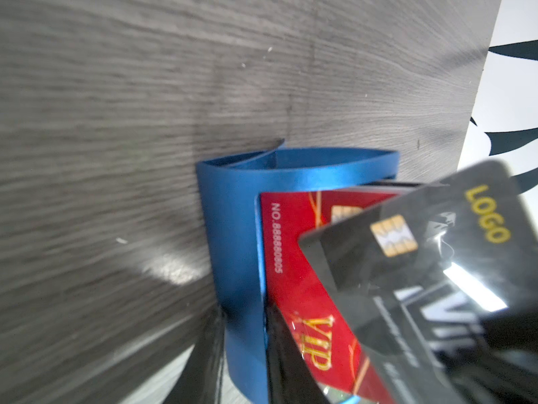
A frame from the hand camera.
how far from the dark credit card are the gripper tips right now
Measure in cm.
The gap is 7.2 cm.
